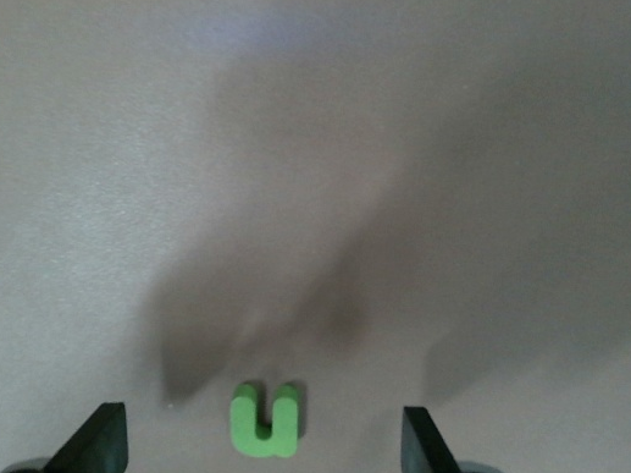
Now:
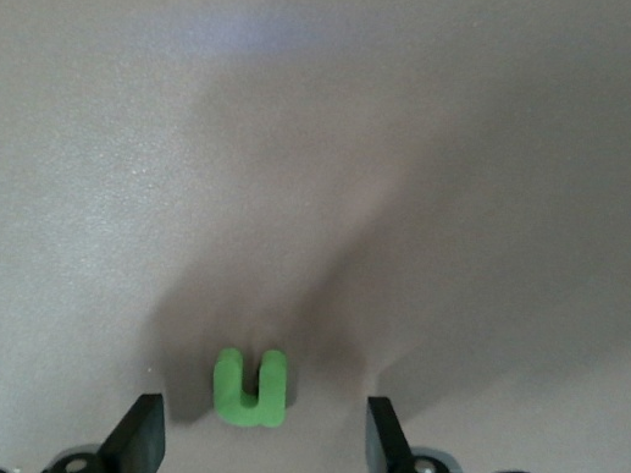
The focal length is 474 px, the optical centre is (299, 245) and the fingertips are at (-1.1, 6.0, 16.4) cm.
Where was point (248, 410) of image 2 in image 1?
[263, 441]
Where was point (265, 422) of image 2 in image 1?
[280, 453]
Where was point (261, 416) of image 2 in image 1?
[276, 446]
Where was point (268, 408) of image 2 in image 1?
[281, 440]
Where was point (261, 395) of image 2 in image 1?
[275, 428]
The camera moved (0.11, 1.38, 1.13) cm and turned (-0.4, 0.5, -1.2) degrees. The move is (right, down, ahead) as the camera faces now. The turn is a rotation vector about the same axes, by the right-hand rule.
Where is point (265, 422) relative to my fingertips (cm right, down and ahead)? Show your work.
Same point in image 1: (280, 453)
Lens distortion: small
Corrected for the turn = (280, 453) rotated by (0.4, -0.5, 1.2) degrees = (272, 449)
Parallax in y = 449 - 422 = 27 px
Pixels from centre = 449 - 245 = 204 px
Depth = (focal length * move down - pixels from centre * move ahead) / parallax = (474 * 1.38 - 204 * 1.13) / 27 = (654.12 - 230.52) / 27 = 423.6 / 27 = 15.7 cm
Right of the camera = (x - centre x) * depth / focal length = (265 - 299) * 15.7 / 474 = -1.1 cm
Down from the camera = (y - centre y) * depth / focal length = (422 - 245) * 15.7 / 474 = 5.9 cm
Offset = (right, down, depth) - fingertips = (-1.1, 5.9, 15.7) - (-1.1, 6.0, 16.4) = (0.0, -0.1, -0.7) cm
Between the fingers? yes
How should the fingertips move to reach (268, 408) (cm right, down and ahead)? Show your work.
Same point in image 1: (281, 440)
Lens distortion: small
Corrected for the turn = (281, 440) rotated by (0.4, -0.5, 1.2) degrees = (273, 436)
Parallax in y = 436 - 408 = 28 px
Pixels from centre = 436 - 245 = 191 px
Depth = (focal length * move down - pixels from centre * move ahead) / parallax = (474 * 1.38 - 191 * 1.13) / 28 = (654.12 - 215.83) / 28 = 438.29 / 28 = 15.7 cm
Right of the camera = (x - centre x) * depth / focal length = (268 - 299) * 15.7 / 474 = -1.0 cm
Down from the camera = (y - centre y) * depth / focal length = (408 - 245) * 15.7 / 474 = 5.4 cm
Offset = (right, down, depth) - fingertips = (-1.0, 5.4, 15.7) - (-1.1, 6.0, 16.4) = (0.1, -0.6, -0.7) cm
Between the fingers? yes
